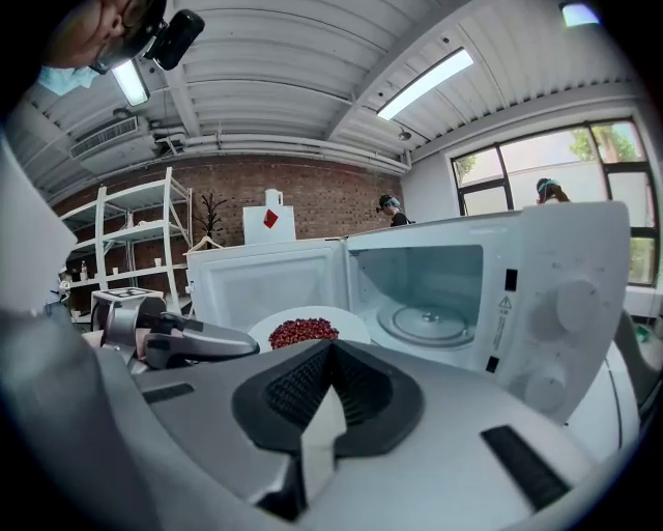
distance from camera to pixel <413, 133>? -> about 188.0cm
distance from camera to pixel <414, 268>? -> about 43.9cm
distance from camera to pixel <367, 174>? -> about 251.0cm
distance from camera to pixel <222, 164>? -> about 162.7cm
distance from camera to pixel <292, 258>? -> about 30.1cm
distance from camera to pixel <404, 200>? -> about 286.5cm
